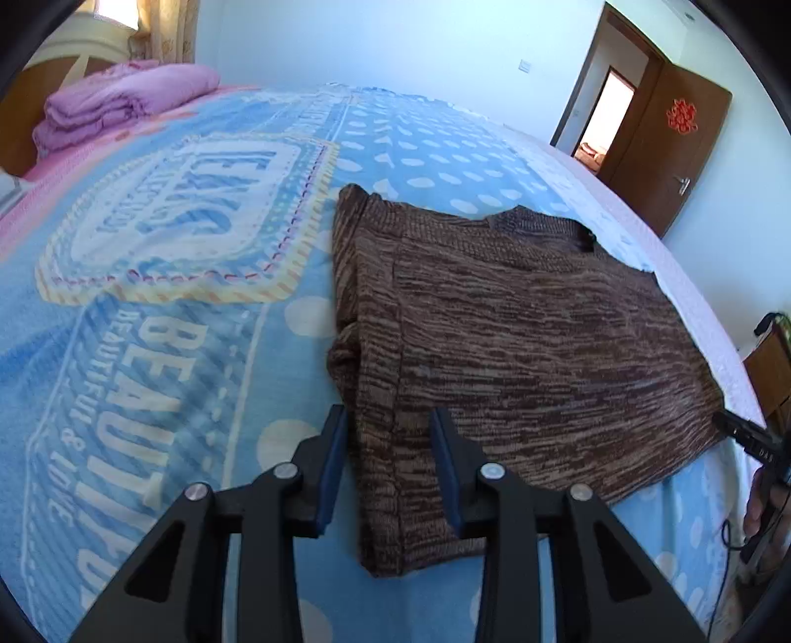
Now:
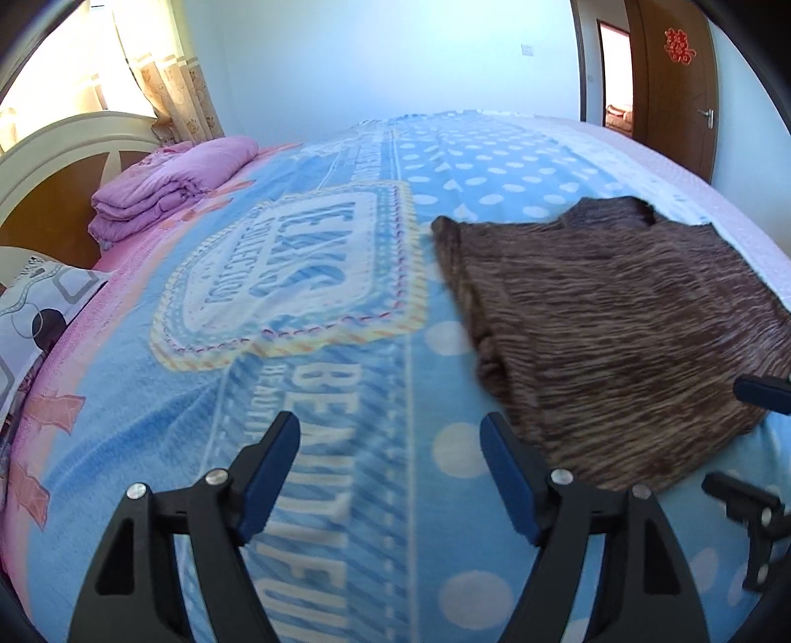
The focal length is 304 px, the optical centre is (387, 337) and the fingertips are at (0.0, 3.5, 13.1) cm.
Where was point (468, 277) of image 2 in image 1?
[355, 250]
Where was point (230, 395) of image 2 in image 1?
[81, 338]
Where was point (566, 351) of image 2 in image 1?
[446, 352]
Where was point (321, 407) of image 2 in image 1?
[156, 369]
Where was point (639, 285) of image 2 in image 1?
[556, 303]
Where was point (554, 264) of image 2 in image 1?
[462, 259]
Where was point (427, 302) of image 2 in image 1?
[302, 271]
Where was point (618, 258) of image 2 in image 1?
[539, 273]
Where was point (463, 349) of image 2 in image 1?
[324, 333]
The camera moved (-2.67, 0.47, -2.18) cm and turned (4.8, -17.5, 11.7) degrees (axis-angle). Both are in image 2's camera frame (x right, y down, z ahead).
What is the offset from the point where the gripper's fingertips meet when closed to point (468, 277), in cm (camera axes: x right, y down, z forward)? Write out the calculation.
Match in image 1: (355, 250)
Lens distortion: too large to triangulate
Depth by eye: about 19.5 cm
Right of the camera: about 5.5 cm
Down from the camera: about -4.0 cm
From the fingertips = (right, down, depth) - fingertips = (5.5, -4.0, 19.5) - (0.0, 3.5, 13.1) = (5.5, -7.5, 6.4) cm
Would the fingertips close on that exact spot? no
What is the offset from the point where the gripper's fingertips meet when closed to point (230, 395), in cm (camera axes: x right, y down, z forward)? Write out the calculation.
Match in image 1: (81, 338)
Lens distortion: too large to triangulate
Depth by eye: about 16.2 cm
Right of the camera: about -9.4 cm
Down from the camera: about 3.5 cm
From the fingertips = (right, down, depth) - fingertips = (-9.4, 3.5, 16.2) - (0.0, 3.5, 13.1) = (-9.4, 0.0, 3.1) cm
Would the fingertips close on that exact spot? no
